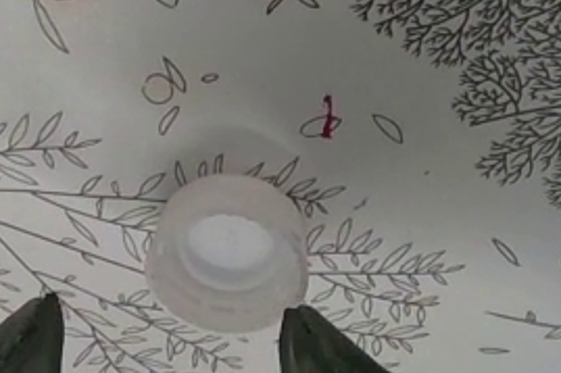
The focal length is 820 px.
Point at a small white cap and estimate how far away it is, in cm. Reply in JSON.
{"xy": [226, 259], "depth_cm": 15.9}
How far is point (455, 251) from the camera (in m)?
0.16
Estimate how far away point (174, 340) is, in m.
0.19
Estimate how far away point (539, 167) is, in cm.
14.9
